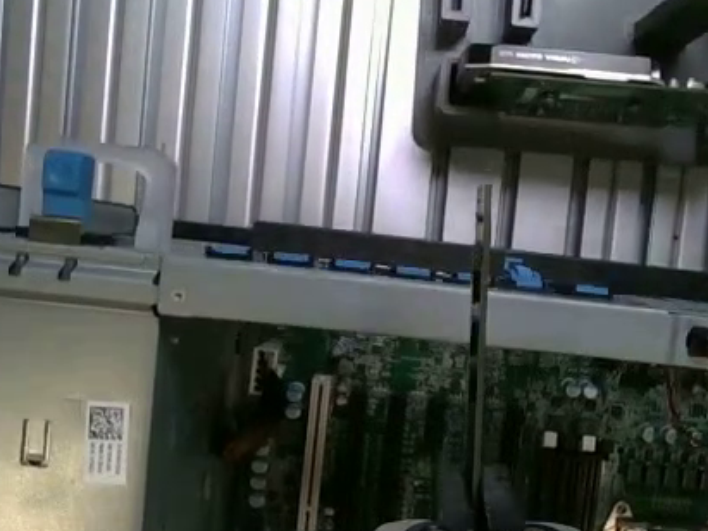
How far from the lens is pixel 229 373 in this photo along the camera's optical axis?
1.106 feet

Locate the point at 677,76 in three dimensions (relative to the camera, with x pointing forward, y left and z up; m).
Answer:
(0.361, -0.178, 0.104)

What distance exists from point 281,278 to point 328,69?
0.199 meters

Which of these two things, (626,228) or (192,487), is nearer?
(192,487)

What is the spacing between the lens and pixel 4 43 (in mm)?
374

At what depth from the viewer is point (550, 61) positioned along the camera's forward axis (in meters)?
0.293

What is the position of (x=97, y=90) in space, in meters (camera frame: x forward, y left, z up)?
(0.373, 0.135, 0.092)

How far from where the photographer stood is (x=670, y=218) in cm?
37.2

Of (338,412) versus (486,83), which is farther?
(338,412)

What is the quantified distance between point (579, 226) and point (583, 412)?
0.339 feet

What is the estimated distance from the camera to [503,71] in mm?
295

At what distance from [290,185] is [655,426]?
23.9 cm

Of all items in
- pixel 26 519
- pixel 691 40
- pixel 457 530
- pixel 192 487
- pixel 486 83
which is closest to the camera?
pixel 457 530

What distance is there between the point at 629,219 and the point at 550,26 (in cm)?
11.5

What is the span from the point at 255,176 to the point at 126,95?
8.0cm

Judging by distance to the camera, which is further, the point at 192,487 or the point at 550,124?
the point at 550,124

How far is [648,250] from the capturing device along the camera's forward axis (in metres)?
0.373

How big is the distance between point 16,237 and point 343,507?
0.221m

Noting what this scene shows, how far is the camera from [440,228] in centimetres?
37.2

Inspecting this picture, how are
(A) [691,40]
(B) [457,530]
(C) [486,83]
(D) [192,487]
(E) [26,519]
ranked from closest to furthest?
(B) [457,530] < (E) [26,519] < (D) [192,487] < (C) [486,83] < (A) [691,40]

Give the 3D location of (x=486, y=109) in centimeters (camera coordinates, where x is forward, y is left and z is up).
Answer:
(33.9, -6.7, 7.8)

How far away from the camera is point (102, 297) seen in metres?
0.209

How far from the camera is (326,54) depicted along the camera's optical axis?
0.372m
